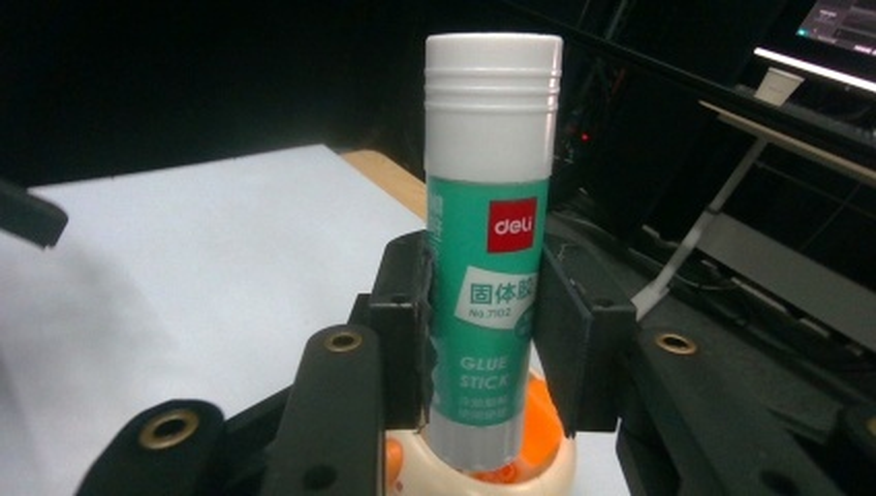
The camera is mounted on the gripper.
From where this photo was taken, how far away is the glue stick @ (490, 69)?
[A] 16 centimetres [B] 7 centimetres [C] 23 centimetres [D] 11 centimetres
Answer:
B
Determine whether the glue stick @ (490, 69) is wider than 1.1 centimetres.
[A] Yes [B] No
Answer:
A
